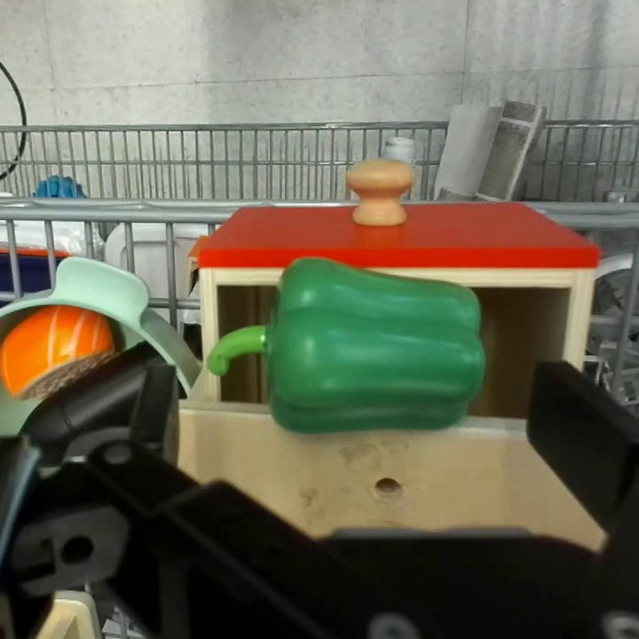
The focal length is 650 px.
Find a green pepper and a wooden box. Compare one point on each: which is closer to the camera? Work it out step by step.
Green pepper: at (369, 343), depth ≈ 16.4 cm
Wooden box: at (492, 247), depth ≈ 18.4 cm
Depths: 16.4 < 18.4
Closer to the camera: green pepper
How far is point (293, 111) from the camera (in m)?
0.94
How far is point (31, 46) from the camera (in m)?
0.97
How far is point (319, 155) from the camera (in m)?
0.85
